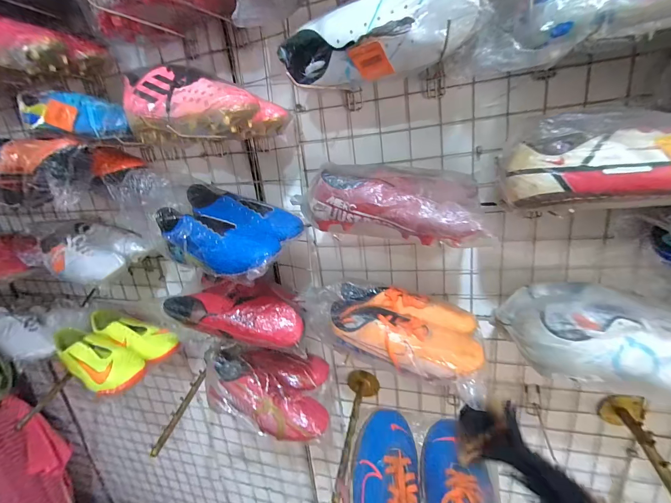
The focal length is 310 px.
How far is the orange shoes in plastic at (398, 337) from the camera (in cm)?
51.0
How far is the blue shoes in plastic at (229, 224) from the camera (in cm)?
54.0
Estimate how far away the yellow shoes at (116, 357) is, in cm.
73.9
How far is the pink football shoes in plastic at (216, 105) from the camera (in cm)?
49.8
